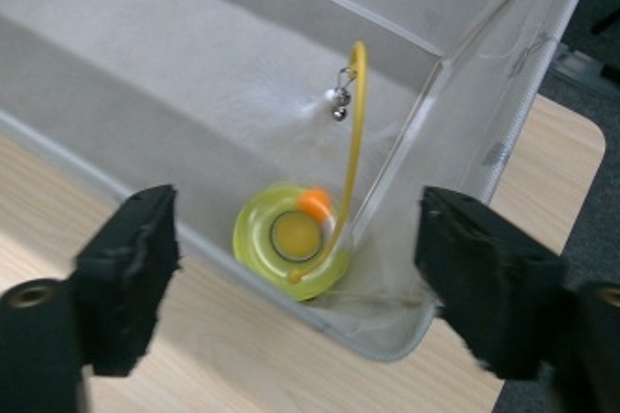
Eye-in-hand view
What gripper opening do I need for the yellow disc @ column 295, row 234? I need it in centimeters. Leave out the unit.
3.6
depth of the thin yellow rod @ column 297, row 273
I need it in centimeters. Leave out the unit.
29.2
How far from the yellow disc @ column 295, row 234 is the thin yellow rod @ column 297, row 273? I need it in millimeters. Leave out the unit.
28
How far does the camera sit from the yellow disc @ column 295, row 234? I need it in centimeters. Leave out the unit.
29.9
